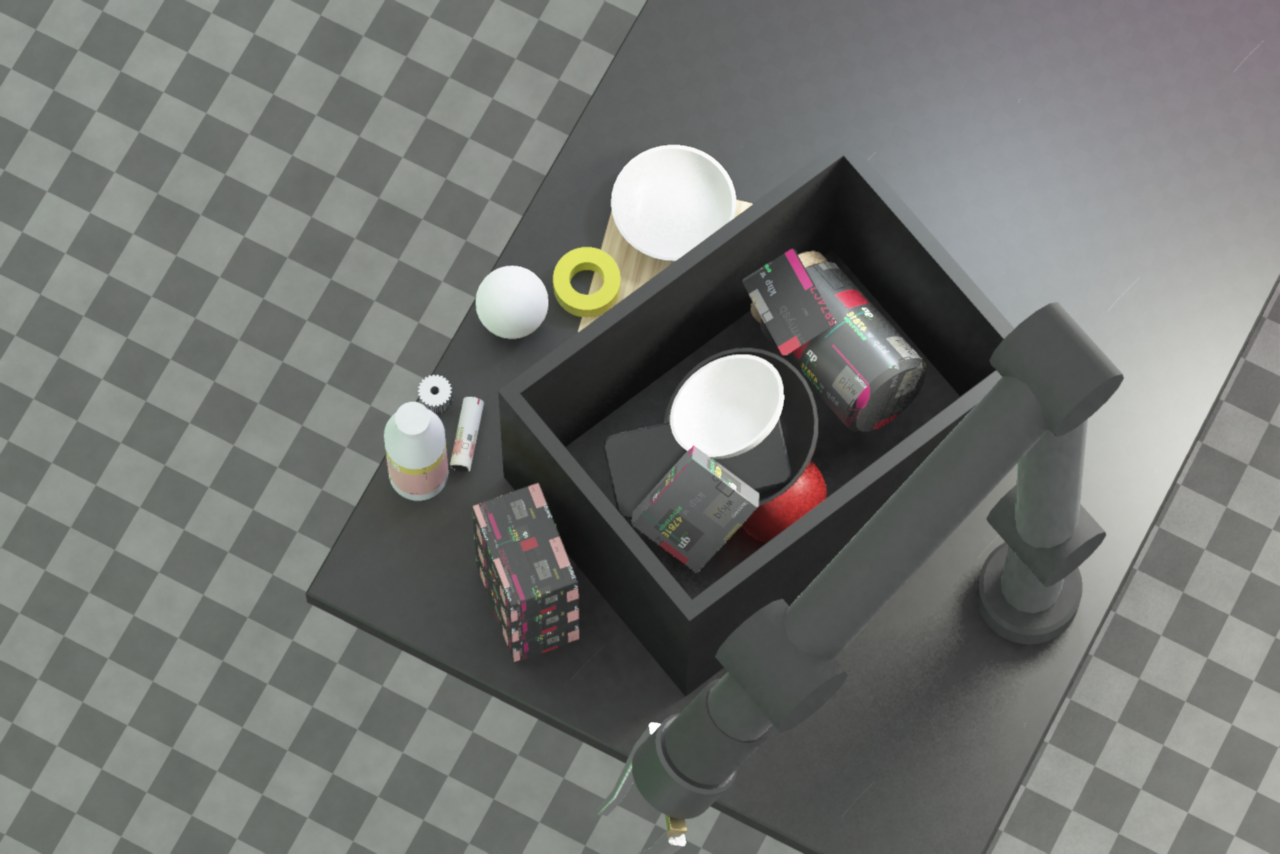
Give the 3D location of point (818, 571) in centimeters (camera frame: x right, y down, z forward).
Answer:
(15.5, 12.5, 416.8)

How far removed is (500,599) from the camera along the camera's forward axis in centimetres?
413.4

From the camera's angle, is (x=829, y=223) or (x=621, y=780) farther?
(x=829, y=223)

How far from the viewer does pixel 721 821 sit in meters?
5.054

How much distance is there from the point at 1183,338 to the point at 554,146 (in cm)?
117.1

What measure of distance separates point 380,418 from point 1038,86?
1069 millimetres

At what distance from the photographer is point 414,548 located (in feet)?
13.958

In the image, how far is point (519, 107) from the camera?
533.1 centimetres

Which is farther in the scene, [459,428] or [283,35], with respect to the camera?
[283,35]

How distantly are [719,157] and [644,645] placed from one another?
473 millimetres

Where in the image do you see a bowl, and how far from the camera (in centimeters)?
[728,406], 414.3 centimeters

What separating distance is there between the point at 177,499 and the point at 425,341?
1.053 ft

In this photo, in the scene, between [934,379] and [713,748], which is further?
[934,379]

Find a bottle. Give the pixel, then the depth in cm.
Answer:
(416, 452), 416.8 cm

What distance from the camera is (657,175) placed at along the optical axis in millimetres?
4368

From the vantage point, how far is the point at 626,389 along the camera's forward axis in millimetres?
4268

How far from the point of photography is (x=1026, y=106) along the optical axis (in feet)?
14.446

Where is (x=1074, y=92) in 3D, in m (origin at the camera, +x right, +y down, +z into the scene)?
(0.398, -0.307, 4.408)

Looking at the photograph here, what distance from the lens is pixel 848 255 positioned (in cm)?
432.0
